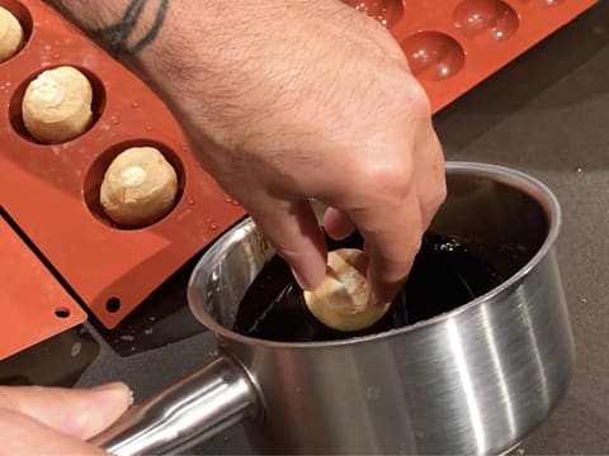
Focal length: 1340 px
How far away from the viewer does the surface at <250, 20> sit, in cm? 44.4 cm
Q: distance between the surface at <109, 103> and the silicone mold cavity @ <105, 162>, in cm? 3.3 cm
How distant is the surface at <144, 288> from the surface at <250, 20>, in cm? 23.6 cm
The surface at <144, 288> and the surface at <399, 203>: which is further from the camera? the surface at <144, 288>
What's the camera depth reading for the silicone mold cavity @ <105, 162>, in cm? 70.8 cm
